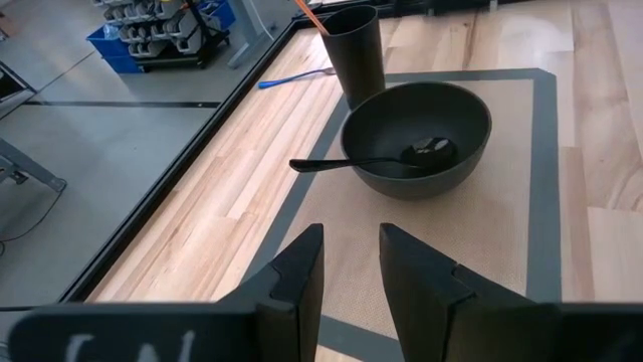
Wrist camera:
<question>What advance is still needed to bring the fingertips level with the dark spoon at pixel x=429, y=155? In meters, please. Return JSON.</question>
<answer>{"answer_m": 0.251}</answer>
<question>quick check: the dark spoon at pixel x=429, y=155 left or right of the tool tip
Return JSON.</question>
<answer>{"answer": "right"}</answer>
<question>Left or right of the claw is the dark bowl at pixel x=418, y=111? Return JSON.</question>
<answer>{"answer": "right"}</answer>
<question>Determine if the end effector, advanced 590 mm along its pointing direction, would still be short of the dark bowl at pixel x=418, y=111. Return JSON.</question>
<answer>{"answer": false}</answer>
